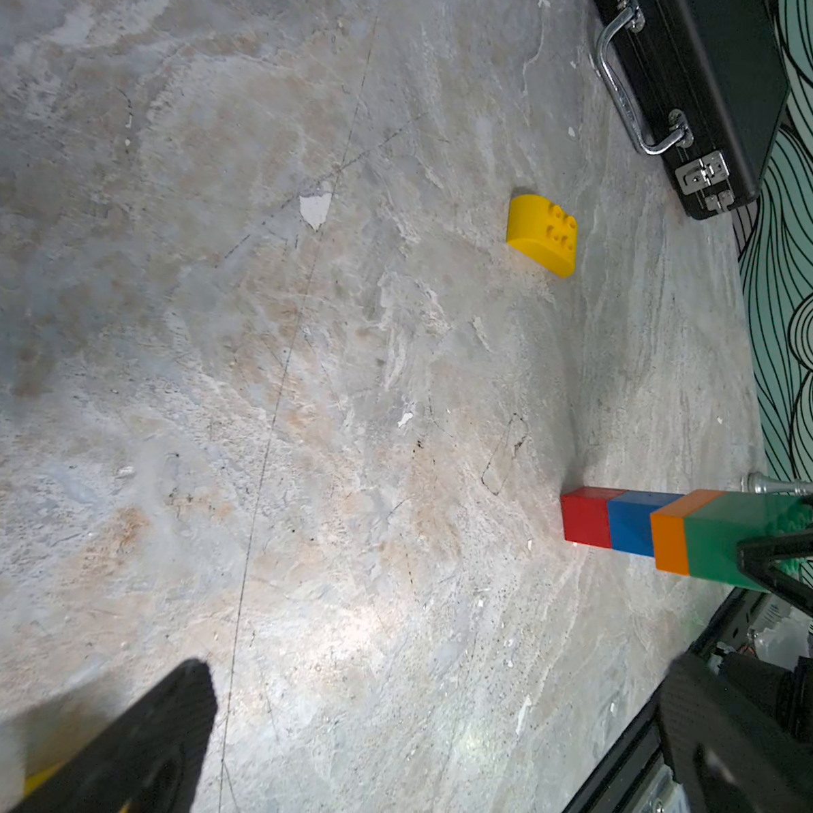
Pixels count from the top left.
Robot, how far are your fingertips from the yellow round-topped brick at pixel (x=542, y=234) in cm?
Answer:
28.4 cm
